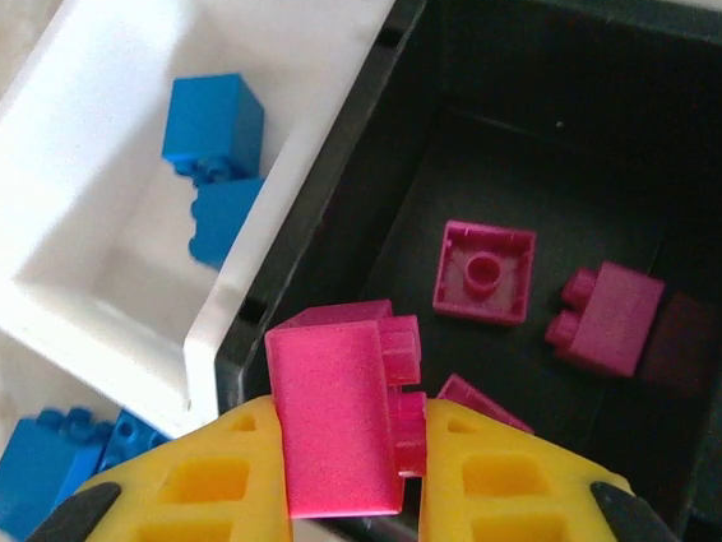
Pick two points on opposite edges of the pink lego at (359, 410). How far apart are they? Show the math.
Actual span: about 2.5 cm
Opposite edges: (280, 419), (424, 403)
Span in the image = sqrt((424 - 280)^2 + (419 - 403)^2) = 145 px
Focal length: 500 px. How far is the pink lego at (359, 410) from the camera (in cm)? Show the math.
Distance from the camera = focal length * actual span / span in the image = 500 * 2.5 / 145 = 8.6 cm
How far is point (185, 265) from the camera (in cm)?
23.1
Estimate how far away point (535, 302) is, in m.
0.192
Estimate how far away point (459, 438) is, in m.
0.075
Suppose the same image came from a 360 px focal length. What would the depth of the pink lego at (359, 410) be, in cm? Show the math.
Distance from the camera = focal length * actual span / span in the image = 360 * 2.5 / 145 = 6.2 cm
